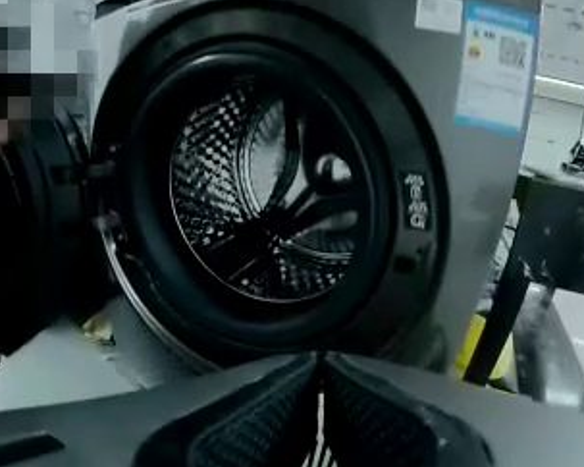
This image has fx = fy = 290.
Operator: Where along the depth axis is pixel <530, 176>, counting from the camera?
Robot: roughly 30.9 cm
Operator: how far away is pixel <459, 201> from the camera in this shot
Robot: roughly 22.0 cm
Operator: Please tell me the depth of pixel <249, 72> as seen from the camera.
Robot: roughly 27.6 cm
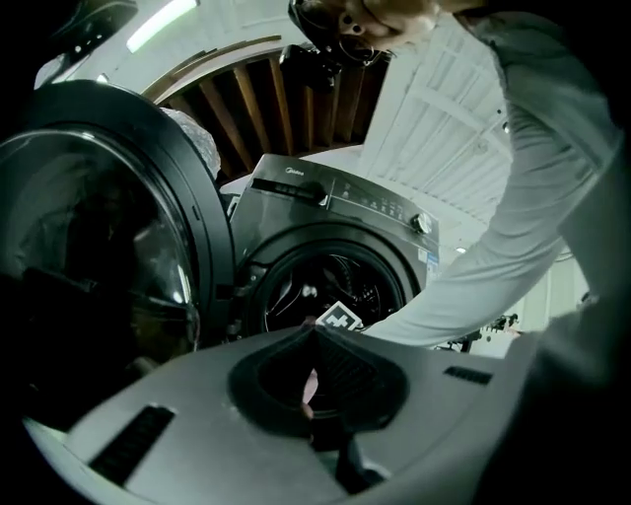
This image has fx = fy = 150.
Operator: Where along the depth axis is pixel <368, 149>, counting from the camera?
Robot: roughly 171.6 cm
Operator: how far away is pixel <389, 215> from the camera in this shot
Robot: roughly 35.3 cm
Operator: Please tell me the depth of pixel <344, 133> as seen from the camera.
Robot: roughly 160.3 cm
